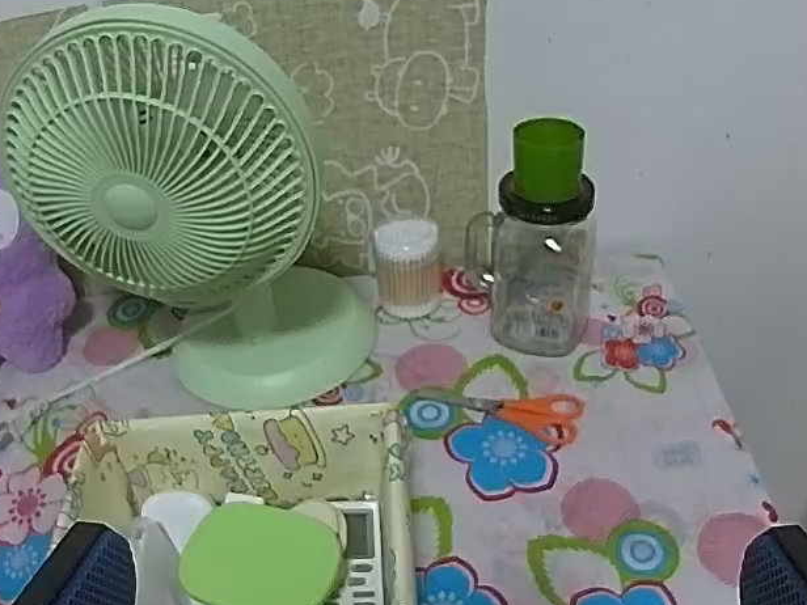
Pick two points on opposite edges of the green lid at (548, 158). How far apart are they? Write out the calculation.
True size ≈ 6.3 cm
Edge pixels: (548, 118), (548, 204)
Apparent size = 204 - 118 = 86 px
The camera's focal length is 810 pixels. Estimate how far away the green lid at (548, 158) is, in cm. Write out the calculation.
Distance = focal length × true size / apparent size = 810 × 6.3 / 86 = 59.3 cm
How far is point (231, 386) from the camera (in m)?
0.628
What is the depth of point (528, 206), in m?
0.581
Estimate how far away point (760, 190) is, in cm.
75.1
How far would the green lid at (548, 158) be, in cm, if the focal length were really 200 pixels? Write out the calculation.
Distance = focal length × true size / apparent size = 200 × 6.3 / 86 = 14.7 cm
